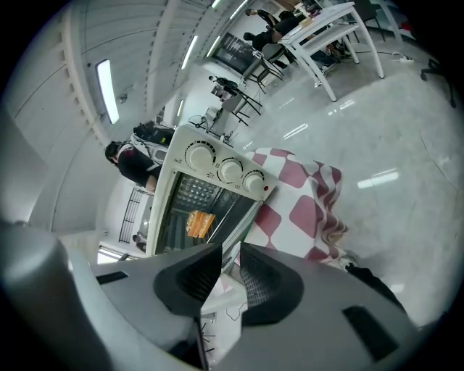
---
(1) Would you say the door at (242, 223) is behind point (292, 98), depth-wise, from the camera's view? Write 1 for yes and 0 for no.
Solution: 0
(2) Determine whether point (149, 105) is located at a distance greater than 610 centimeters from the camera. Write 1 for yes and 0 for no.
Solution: 0
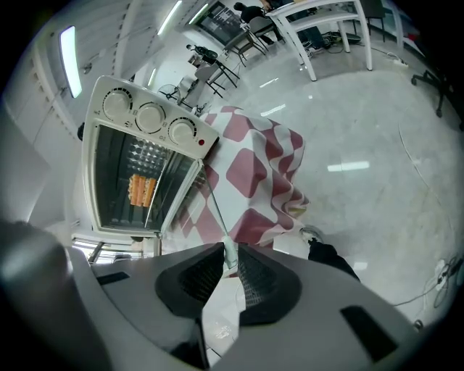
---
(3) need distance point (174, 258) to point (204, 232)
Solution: approx. 16 centimeters
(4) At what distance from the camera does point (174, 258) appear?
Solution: approx. 6 centimeters
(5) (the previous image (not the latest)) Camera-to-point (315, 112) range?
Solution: approx. 95 centimeters
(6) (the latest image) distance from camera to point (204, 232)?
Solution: approx. 22 centimeters
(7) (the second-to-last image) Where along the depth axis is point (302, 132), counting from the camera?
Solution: approx. 109 centimeters
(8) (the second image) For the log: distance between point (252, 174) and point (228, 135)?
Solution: approx. 13 centimeters
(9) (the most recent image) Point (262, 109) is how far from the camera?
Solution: approx. 120 centimeters
